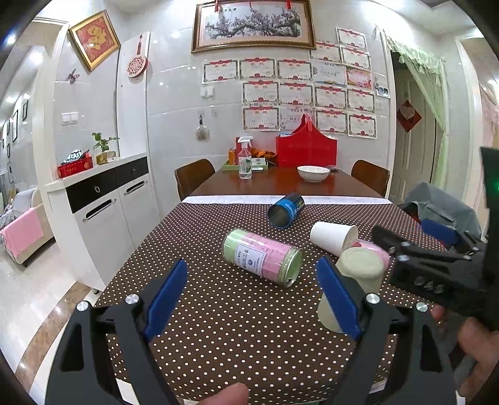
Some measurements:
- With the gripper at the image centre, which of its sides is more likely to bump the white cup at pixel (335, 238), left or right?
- Right.
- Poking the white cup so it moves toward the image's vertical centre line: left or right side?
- Right.
